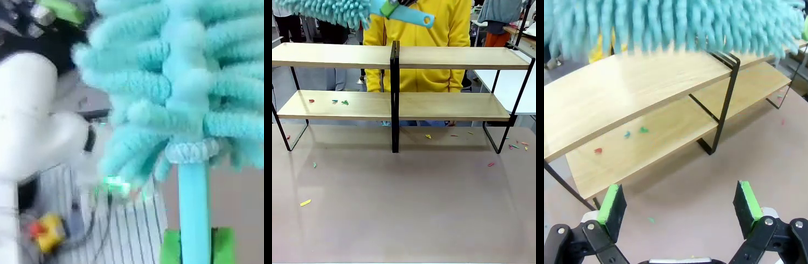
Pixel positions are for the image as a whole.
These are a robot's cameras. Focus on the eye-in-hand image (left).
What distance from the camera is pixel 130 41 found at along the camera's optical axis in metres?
0.11

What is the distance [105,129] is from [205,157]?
0.80 meters

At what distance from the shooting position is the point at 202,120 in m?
0.10

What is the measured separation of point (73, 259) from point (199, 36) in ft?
3.27

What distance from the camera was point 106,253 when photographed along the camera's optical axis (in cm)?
95.3

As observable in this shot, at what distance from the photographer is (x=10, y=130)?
70.7 cm

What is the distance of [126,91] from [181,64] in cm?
1.9

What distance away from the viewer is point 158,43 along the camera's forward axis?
0.354 feet

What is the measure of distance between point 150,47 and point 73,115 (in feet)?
2.46

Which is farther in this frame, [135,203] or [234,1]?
[135,203]

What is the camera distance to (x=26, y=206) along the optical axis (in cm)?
113.2

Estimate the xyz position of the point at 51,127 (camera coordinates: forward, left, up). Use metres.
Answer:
(0.786, 0.165, 0.009)

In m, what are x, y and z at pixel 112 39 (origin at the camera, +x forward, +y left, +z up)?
(0.113, 0.006, 0.027)

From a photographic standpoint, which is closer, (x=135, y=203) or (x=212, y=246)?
(x=212, y=246)

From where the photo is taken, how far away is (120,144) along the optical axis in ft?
0.40

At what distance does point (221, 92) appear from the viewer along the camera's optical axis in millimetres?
107

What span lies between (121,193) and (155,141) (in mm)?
860

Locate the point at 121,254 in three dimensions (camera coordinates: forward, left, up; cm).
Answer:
(92.7, 3.1, -30.0)

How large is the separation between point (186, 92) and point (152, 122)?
0.01m

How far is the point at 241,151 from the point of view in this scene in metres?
0.12
